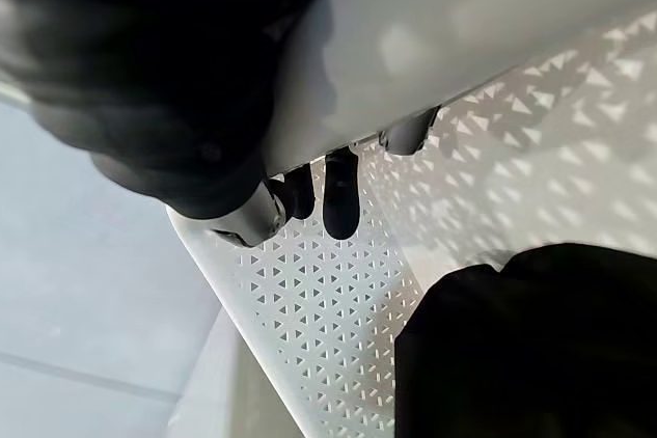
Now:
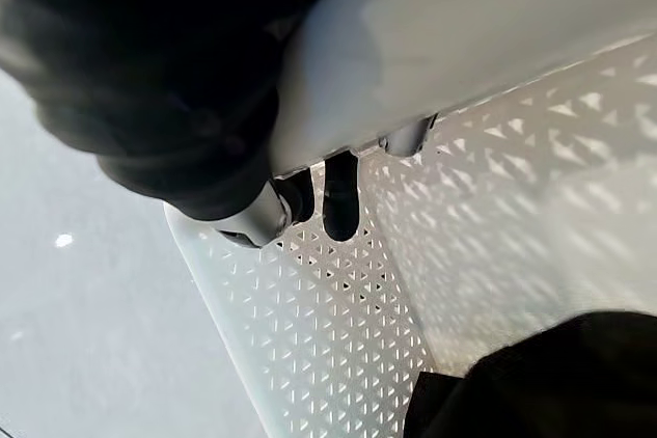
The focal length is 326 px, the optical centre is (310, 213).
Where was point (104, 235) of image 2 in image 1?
out of view
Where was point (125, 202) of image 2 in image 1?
out of view
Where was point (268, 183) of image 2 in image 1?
on the gripper
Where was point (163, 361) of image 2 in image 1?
[52, 258]
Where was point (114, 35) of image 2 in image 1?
on the gripper
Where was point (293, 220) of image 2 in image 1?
on the gripper
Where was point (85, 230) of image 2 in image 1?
out of view
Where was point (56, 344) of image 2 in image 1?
out of view
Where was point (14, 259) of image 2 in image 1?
out of view
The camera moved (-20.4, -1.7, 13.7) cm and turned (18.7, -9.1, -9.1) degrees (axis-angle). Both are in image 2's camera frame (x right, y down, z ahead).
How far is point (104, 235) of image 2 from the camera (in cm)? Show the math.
Same point in image 1: out of view, so can't triangulate
Depth ~ 57.8 cm
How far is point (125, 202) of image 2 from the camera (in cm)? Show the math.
Same point in image 1: out of view, so can't triangulate
Depth ~ 58.5 cm
